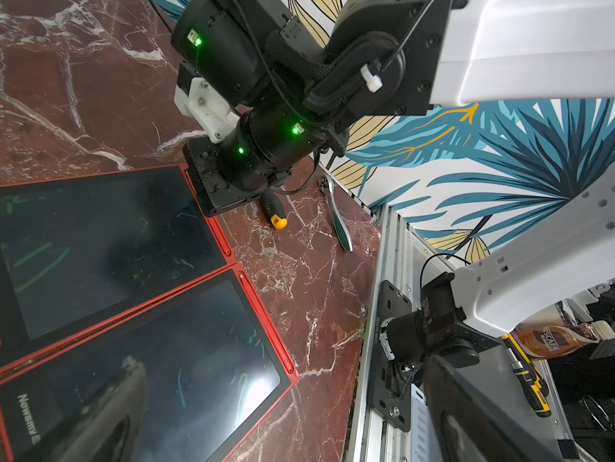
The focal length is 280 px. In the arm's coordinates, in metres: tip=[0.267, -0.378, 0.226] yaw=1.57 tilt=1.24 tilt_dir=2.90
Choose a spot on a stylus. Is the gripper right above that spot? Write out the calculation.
Stylus: at (265, 320)
Spot straight below the gripper: (141, 421)
Gap right in the picture ~ 0.110 m
Gap up in the picture ~ 0.096 m
Picture right, in the arm's axes = (cos(yaw), sin(yaw)) = (cos(1.57), sin(1.57)) = (0.001, 1.000)
Picture up, in the arm's axes = (-sin(yaw), cos(yaw)) = (-1.000, 0.001)
Move = gap right * picture right + gap up * picture up = 0.110 * (0.001, 1.000) + 0.096 * (-1.000, 0.001) = (-0.096, 0.110) m
New position = tip + move = (0.267, -0.378) + (-0.096, 0.110) = (0.171, -0.268) m
Length of the move = sqrt((-0.096)**2 + 0.110**2) = 0.146 m
Lined up (within 0.02 m)? 0.146 >= 0.02, so no
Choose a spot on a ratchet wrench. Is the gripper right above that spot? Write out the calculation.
Ratchet wrench: at (339, 220)
Spot straight below the gripper: (141, 421)
Gap right in the picture ~ 0.242 m
Gap up in the picture ~ 0.281 m
Picture right, in the arm's axes = (cos(yaw), sin(yaw)) = (cos(1.57), sin(1.57)) = (0.001, 1.000)
Picture up, in the arm's axes = (-sin(yaw), cos(yaw)) = (-1.000, 0.001)
Move = gap right * picture right + gap up * picture up = 0.242 * (0.001, 1.000) + 0.281 * (-1.000, 0.001) = (-0.281, 0.242) m
New position = tip + move = (0.267, -0.378) + (-0.281, 0.242) = (-0.014, -0.136) m
Length of the move = sqrt((-0.281)**2 + 0.242**2) = 0.371 m
Lined up (within 0.02 m)? 0.371 >= 0.02, so no
